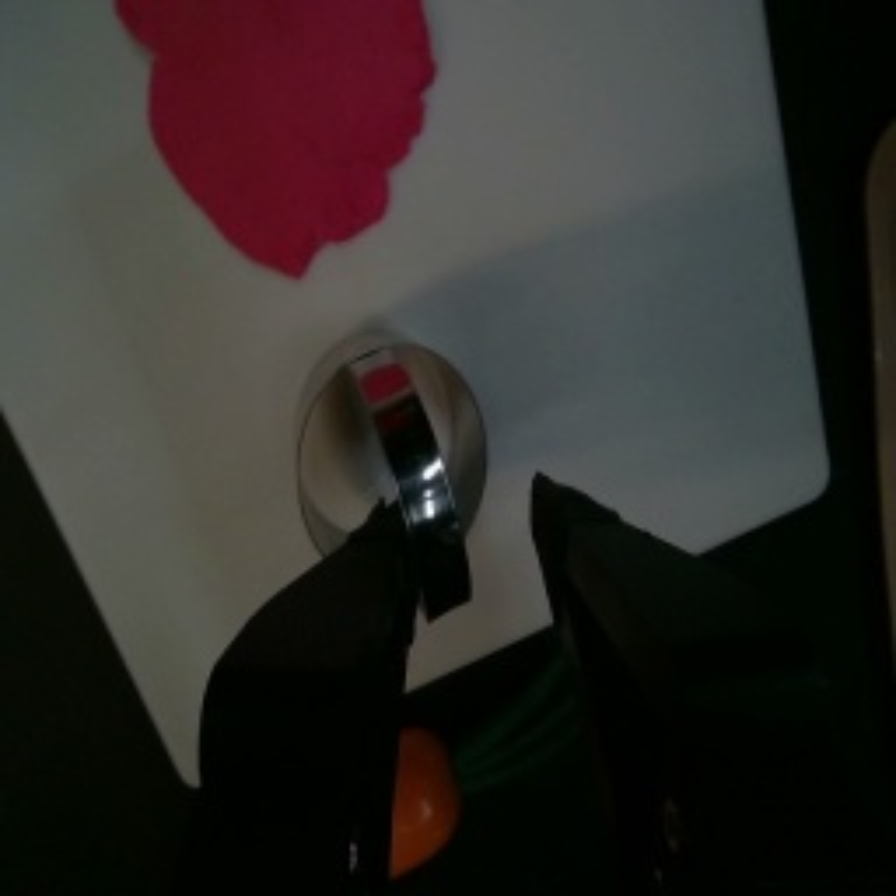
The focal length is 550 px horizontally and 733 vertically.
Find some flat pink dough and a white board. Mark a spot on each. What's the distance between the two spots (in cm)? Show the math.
Flat pink dough: at (302, 124), depth ≈ 16.4 cm
White board: at (666, 250), depth ≈ 17.9 cm
Gap in the image plane ≈ 11.8 cm
Depth gap = 17.9 − 16.4 = 1.5 cm
Total distance = √(gap in the image plane² + depth gap²) = √(11.8² + 1.5²) = 11.9 cm
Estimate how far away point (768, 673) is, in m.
0.071
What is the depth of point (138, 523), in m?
0.186
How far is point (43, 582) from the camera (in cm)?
18.8
